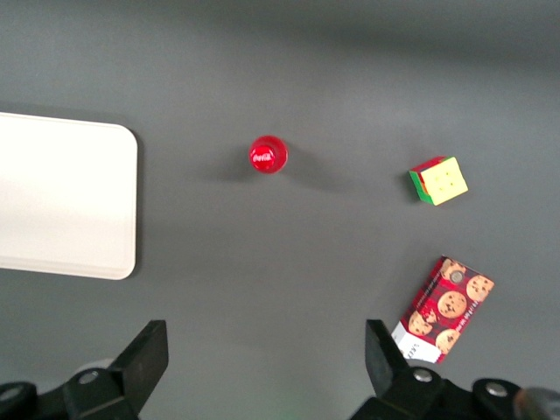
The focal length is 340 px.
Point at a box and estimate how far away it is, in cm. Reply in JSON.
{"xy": [432, 324], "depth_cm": 57.7}
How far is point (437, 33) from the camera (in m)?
0.525
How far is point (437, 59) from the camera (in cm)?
53.2
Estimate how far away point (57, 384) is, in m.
0.643
